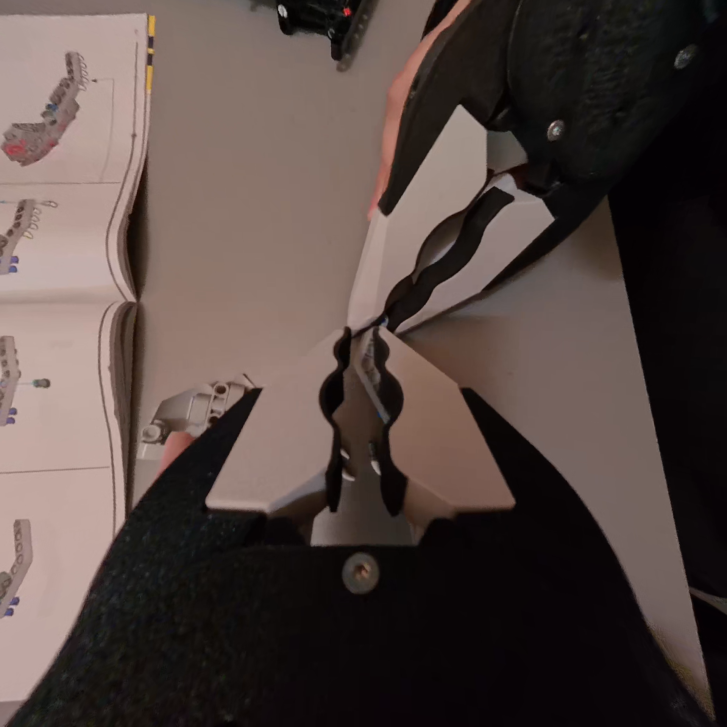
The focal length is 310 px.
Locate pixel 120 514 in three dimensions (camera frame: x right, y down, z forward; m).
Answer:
(-0.125, 0.077, 0.157)

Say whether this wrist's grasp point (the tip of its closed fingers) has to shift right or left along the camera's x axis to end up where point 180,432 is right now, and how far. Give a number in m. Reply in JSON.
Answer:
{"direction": "left", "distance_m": 0.091}

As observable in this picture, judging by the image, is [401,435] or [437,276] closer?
[401,435]

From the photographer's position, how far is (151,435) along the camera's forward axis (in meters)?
0.141

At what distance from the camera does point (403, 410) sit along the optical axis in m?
0.088

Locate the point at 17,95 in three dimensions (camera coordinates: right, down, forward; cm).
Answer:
(-21.4, -16.5, 18.8)

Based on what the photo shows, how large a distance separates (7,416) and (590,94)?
28.4 cm

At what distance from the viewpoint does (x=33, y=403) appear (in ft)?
0.503

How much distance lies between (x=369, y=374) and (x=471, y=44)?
0.133 meters

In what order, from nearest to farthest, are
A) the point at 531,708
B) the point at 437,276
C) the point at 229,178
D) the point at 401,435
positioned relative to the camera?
the point at 531,708 < the point at 401,435 < the point at 437,276 < the point at 229,178

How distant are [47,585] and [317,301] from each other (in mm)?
198

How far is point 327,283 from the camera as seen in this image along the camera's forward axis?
0.180m

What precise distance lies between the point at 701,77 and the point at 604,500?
0.603 feet

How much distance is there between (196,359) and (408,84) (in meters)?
0.165

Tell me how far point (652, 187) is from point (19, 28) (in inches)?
16.14

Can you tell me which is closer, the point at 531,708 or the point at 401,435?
the point at 531,708

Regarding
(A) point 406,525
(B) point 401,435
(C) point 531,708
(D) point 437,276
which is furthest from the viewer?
(A) point 406,525

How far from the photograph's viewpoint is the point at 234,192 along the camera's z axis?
185 mm

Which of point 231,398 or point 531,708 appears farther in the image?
point 231,398

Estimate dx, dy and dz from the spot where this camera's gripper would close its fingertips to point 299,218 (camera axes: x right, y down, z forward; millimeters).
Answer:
(-39, -73, 32)

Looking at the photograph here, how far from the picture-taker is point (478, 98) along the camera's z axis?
98 mm

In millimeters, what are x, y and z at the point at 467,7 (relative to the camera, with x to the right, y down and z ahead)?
(29, -101, 86)

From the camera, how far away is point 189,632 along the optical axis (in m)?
0.043

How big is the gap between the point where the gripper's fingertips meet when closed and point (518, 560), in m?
0.113

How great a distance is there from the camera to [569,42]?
9.1 centimetres

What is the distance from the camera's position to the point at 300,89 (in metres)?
0.196

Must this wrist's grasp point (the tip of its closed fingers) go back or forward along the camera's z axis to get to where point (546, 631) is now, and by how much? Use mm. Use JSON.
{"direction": "back", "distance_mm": 109}
